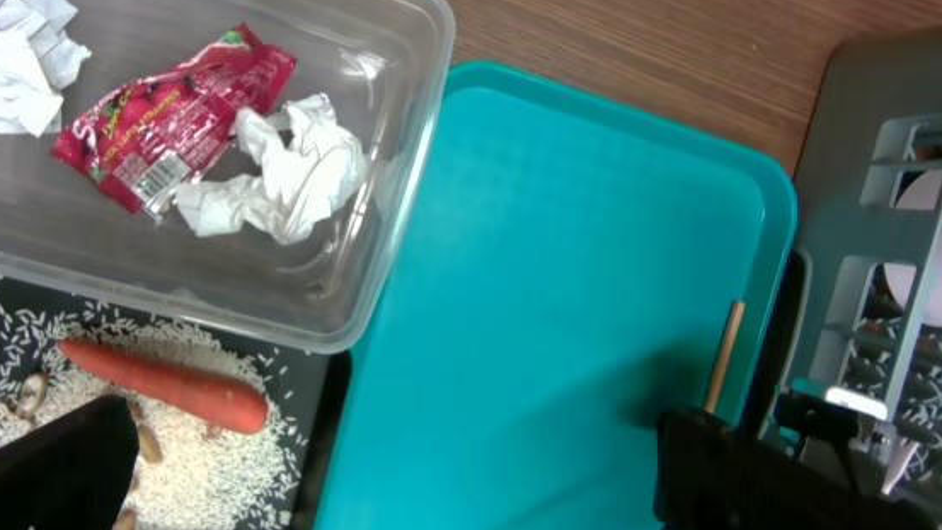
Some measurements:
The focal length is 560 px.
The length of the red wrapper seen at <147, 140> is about 0.122 m.
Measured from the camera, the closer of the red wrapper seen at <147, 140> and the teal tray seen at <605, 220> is the red wrapper.
